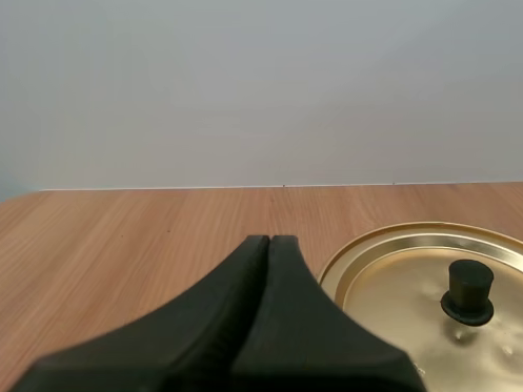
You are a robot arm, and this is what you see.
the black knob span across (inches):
0.9
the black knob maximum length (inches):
1.3
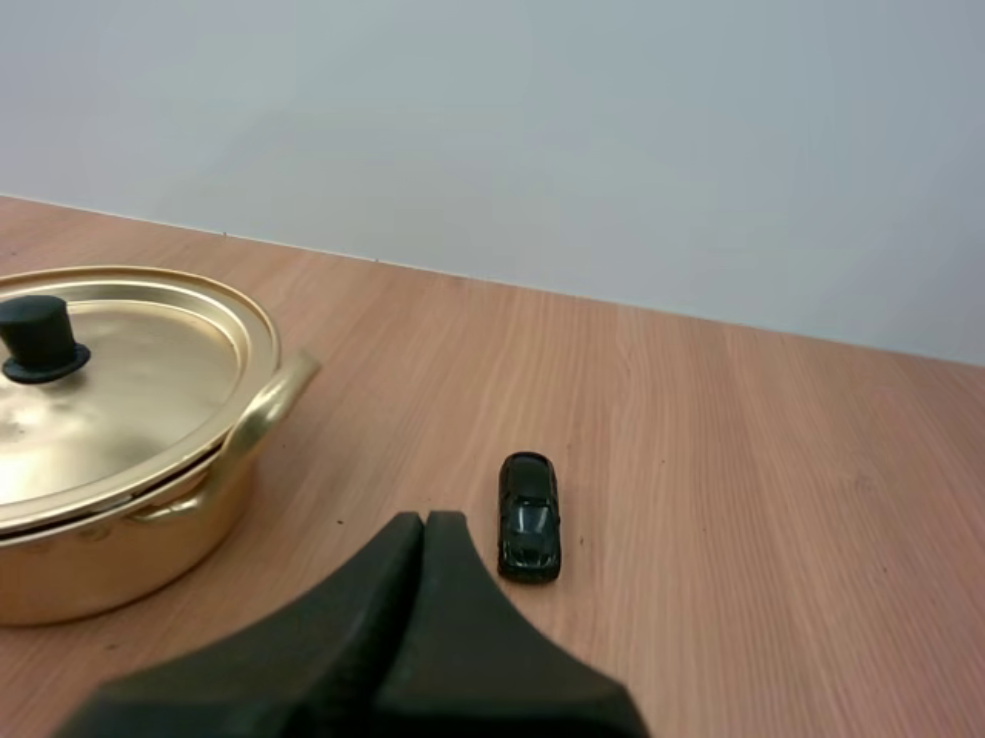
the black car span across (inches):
1.0
